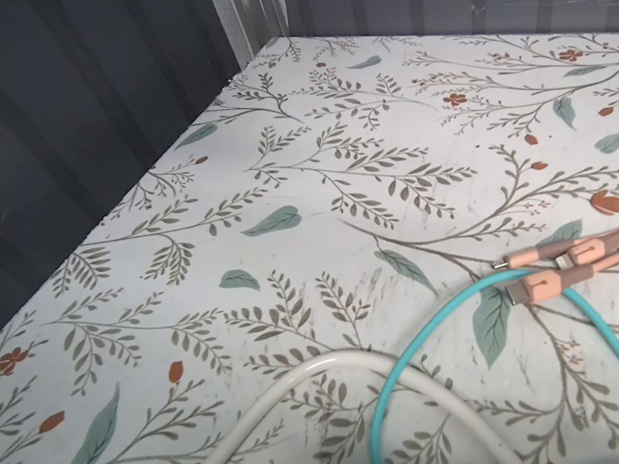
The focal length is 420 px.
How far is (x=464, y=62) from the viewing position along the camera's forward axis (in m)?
0.310

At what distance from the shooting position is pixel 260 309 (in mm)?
208

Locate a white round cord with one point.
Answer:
[272, 399]

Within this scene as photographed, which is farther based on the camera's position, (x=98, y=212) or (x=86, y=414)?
(x=98, y=212)

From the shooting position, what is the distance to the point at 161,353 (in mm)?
208

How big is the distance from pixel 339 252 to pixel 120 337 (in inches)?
4.21

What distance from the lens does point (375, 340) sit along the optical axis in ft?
0.578

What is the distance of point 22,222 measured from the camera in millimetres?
307

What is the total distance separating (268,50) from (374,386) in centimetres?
32.5

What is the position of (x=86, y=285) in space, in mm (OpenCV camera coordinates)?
(-110, 28, 256)

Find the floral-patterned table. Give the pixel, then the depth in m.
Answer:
(337, 162), 0.270 m

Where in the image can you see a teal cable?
[383, 411]

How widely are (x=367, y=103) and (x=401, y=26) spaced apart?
0.153 m

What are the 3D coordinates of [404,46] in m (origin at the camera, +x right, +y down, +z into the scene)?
(0.080, -0.140, 0.352)

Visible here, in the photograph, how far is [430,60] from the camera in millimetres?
325

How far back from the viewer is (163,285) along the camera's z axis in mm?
240

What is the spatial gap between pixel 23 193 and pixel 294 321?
0.200 meters

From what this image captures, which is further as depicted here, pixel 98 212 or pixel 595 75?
pixel 98 212

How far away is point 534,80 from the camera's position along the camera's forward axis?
271 mm

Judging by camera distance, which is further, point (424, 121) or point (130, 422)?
point (424, 121)
